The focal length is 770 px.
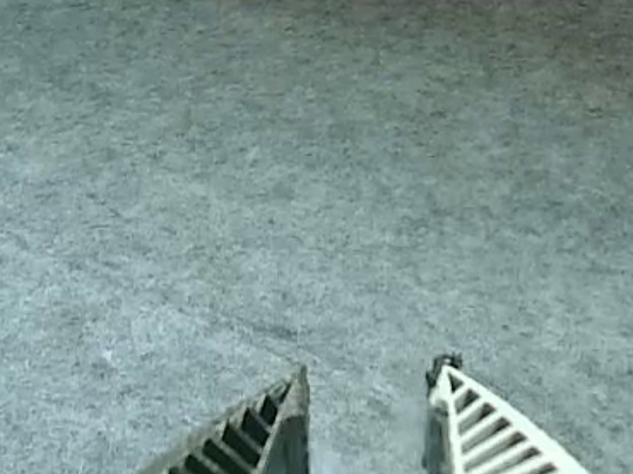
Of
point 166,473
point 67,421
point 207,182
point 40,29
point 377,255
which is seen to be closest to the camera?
point 166,473

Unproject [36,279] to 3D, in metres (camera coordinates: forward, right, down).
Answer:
(0.276, -0.099, 0.015)

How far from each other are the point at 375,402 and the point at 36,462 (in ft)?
0.33

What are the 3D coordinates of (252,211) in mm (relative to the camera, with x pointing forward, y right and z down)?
(301, -25, -10)

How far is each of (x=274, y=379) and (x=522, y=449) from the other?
14.8cm

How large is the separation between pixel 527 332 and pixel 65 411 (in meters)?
0.15

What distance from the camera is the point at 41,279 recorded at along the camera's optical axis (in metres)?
0.28

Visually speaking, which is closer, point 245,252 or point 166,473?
point 166,473

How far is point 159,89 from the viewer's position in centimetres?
35.7

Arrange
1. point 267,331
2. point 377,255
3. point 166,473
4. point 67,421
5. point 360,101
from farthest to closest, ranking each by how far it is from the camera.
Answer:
point 360,101 → point 377,255 → point 267,331 → point 67,421 → point 166,473

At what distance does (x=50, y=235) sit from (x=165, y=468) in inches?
8.09

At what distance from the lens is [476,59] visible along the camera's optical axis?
375mm

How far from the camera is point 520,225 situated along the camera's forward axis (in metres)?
0.29

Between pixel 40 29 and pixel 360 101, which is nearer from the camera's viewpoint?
pixel 360 101

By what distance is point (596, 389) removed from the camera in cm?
24.1

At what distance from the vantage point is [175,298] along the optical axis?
27.0 cm

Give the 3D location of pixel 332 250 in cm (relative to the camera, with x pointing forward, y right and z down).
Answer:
(28.5, 0.6, 0.5)

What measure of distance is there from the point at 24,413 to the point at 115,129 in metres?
0.14

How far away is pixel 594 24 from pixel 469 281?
0.19 metres

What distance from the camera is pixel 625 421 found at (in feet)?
0.77

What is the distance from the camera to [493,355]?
0.25m

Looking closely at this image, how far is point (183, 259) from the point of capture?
283 millimetres

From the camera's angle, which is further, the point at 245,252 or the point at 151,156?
the point at 151,156
